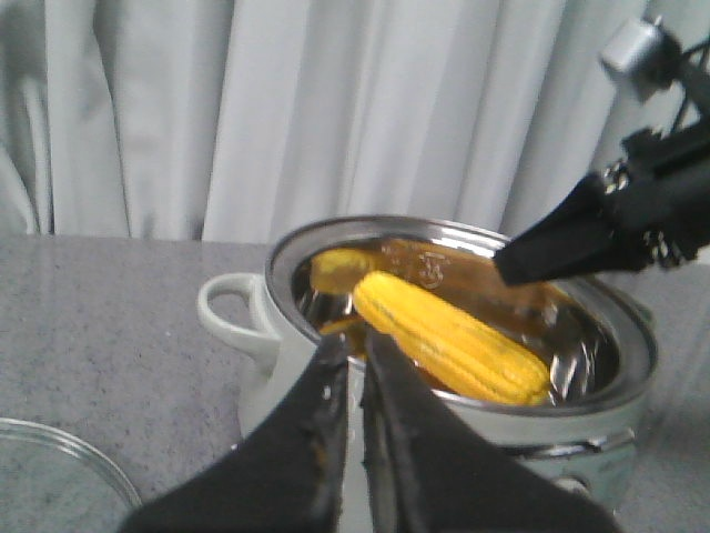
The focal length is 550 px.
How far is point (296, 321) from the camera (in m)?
0.283
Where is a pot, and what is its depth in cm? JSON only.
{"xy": [592, 338], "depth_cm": 36.7}
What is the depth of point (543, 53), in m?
0.657
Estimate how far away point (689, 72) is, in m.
0.275
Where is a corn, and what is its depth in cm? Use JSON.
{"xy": [469, 355], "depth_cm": 36.3}
